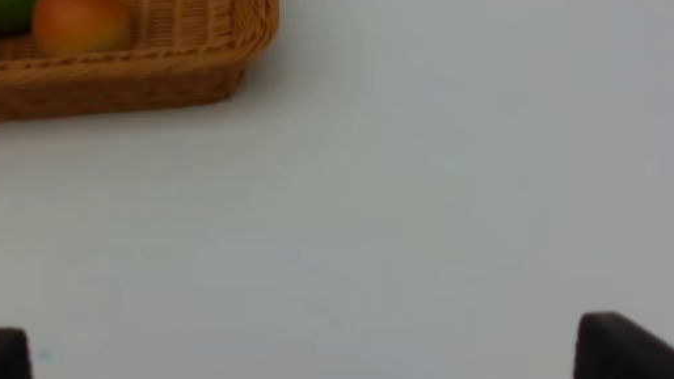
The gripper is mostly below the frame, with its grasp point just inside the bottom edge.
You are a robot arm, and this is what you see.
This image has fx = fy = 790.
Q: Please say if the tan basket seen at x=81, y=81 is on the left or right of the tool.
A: Left.
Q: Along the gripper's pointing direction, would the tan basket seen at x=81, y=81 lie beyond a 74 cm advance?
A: Nope.
